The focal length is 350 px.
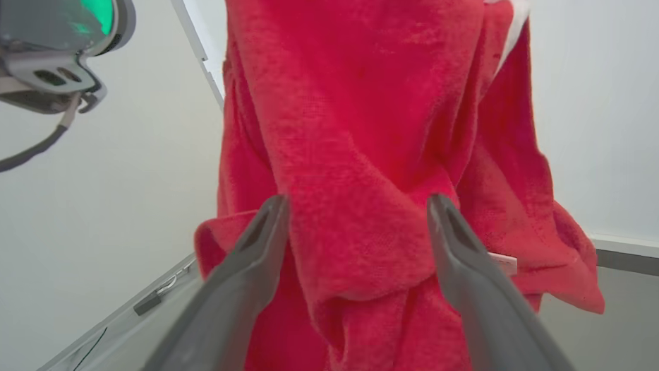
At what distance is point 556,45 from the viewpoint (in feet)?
1.52

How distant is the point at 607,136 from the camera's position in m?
0.47

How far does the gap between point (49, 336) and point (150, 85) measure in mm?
562

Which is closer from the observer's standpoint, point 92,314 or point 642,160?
point 642,160

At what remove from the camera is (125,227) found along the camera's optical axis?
0.81 meters

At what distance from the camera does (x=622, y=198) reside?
0.49 meters

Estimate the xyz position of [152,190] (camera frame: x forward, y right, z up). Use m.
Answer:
(0.844, -0.404, -0.012)

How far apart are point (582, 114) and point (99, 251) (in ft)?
3.12

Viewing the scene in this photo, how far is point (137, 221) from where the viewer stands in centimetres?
83.0

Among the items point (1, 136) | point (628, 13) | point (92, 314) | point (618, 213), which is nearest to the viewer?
point (628, 13)

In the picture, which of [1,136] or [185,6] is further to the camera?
[185,6]

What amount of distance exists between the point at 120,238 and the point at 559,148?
0.90m

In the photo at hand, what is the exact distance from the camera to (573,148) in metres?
0.51

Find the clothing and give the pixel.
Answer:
(355, 92)

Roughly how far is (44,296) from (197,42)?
2.077ft

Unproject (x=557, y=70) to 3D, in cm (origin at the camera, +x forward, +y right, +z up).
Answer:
(47.4, 33.3, 17.0)

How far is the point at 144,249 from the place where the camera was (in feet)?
2.78

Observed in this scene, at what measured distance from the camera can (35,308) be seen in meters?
0.72
